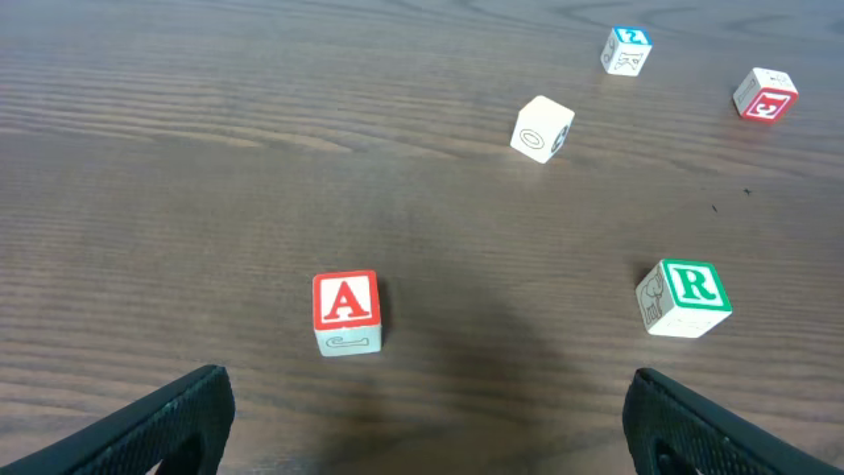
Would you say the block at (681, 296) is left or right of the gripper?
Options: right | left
right
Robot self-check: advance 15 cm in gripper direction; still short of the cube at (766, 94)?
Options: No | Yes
Yes
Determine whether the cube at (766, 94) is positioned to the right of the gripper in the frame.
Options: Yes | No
Yes
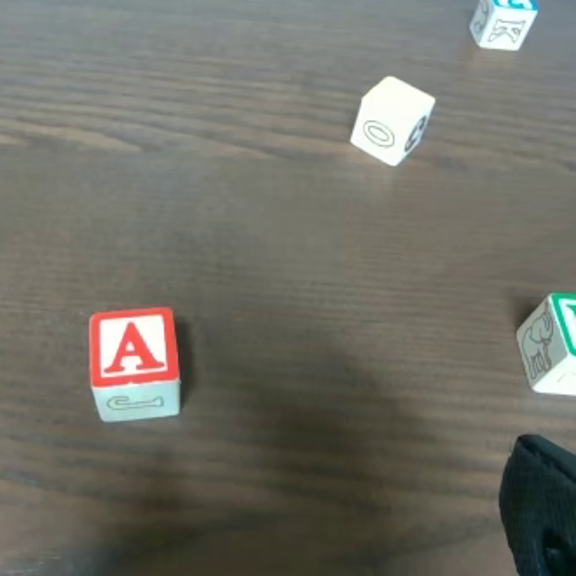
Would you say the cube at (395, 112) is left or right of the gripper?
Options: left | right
right
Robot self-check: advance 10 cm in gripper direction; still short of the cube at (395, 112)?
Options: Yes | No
Yes
